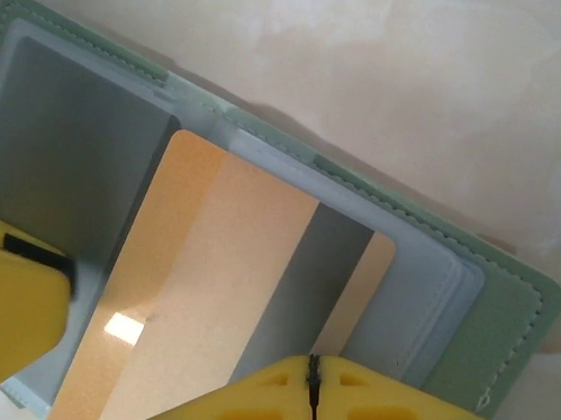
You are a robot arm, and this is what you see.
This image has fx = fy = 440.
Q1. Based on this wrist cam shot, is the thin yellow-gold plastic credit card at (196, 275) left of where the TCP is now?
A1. Yep

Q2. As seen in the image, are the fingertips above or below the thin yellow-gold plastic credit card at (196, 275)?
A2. Below

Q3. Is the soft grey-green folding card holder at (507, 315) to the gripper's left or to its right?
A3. Right

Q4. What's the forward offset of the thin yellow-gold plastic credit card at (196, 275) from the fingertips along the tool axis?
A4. 14 millimeters

